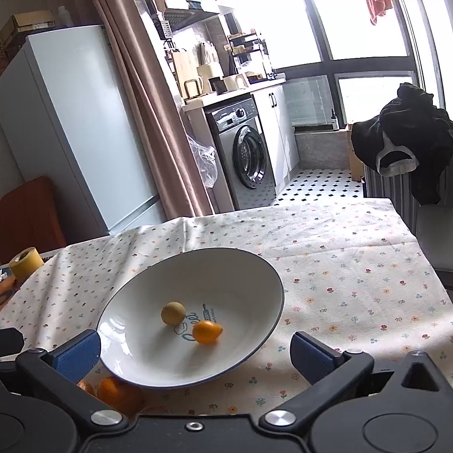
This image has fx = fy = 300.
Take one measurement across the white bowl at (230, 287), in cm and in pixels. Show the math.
Actual span ≈ 20.2 cm
Edge pixels: (102, 361), (278, 274)
Span in pixels = √((278 - 102)² + (361 - 274)²) = 196 px
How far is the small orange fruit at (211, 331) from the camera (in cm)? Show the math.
Actual span ≈ 3.0 cm
Edge pixels: (192, 331), (222, 331)
Span in pixels = 222 - 192 = 30 px
Depth = focal length · actual span / span in pixels = 300 · 3.0 / 30 = 30.0 cm
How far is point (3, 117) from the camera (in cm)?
108.5
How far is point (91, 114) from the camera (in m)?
1.009
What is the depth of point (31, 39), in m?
0.725
